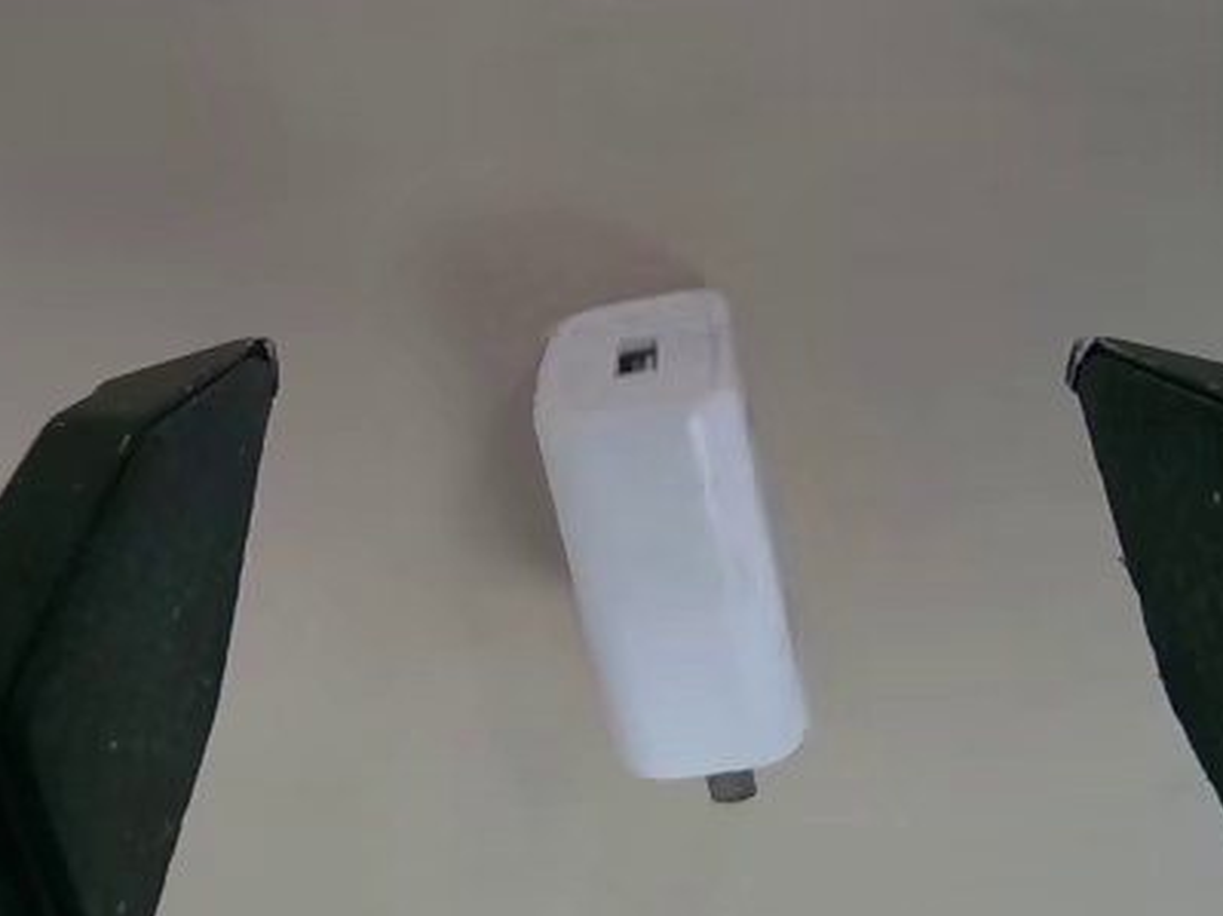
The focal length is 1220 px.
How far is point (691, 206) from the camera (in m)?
0.152
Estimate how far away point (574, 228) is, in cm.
15.4
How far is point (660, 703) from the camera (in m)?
0.138
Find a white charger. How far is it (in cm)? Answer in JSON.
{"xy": [672, 534], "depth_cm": 13.1}
